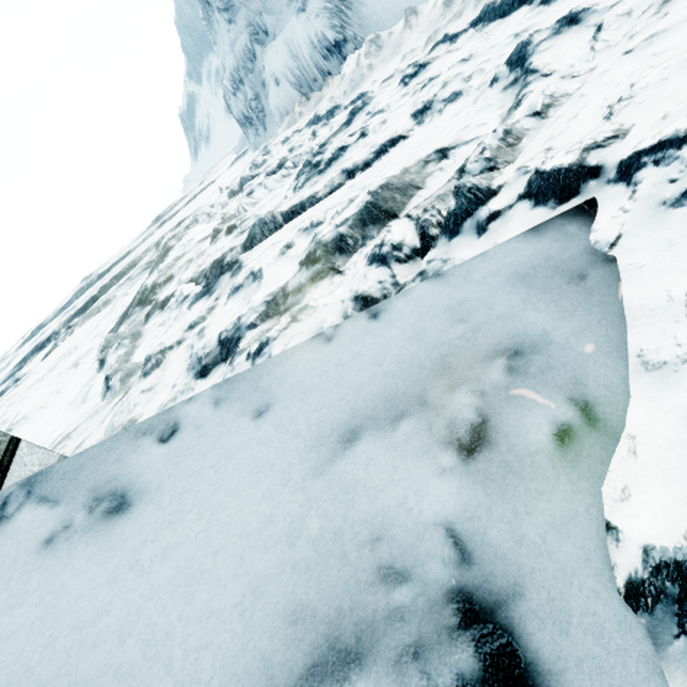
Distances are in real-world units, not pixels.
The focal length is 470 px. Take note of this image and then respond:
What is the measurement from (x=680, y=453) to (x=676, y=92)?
6.40 feet

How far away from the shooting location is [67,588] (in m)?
1.36

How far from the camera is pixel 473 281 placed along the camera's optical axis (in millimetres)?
1839

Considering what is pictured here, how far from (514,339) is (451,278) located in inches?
18.1

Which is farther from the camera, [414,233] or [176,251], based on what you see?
[176,251]

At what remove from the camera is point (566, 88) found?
3.32m

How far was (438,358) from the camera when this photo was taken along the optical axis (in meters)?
1.57

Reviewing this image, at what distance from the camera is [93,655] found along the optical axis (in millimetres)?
1202

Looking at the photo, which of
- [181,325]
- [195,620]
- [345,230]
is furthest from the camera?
[181,325]

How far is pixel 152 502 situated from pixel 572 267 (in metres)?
1.68

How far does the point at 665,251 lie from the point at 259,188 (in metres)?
8.92

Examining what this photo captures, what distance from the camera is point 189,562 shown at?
4.27 feet

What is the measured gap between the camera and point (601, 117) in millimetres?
2395

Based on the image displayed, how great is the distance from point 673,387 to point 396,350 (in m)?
0.86

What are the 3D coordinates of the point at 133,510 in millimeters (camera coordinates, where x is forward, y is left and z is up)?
(1504, 649, -518)

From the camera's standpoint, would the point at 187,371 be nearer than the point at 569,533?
No

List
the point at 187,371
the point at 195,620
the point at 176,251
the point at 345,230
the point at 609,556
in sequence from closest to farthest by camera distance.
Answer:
the point at 609,556, the point at 195,620, the point at 345,230, the point at 187,371, the point at 176,251

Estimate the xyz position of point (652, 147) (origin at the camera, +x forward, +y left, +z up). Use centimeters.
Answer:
(182, -127, 81)

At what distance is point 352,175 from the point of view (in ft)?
18.8

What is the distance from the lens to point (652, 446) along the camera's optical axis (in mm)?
1142

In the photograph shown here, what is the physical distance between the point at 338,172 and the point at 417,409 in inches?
202

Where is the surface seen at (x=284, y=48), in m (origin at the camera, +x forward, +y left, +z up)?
(16.13, 1.98, 10.14)
